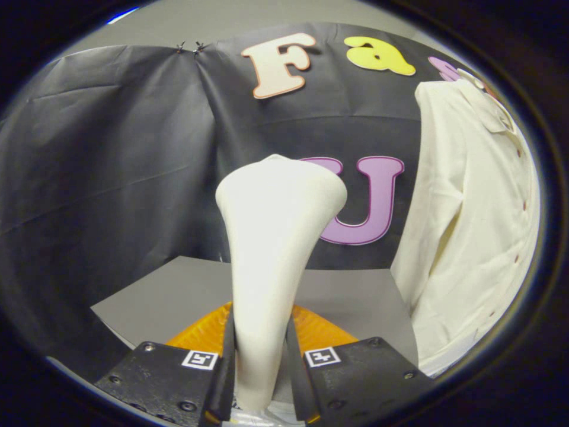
From point (315, 100), how far is the grey tabletop @ (163, 296)?
Options: 14 cm | 67 cm | 31 cm | 146 cm
Answer: 67 cm
From point (403, 211), how far is point (367, 147)?
Options: 43 cm | 23 cm
Answer: 23 cm
From point (128, 166), how far is point (204, 108)?
Options: 33 cm | 19 cm
Answer: 33 cm
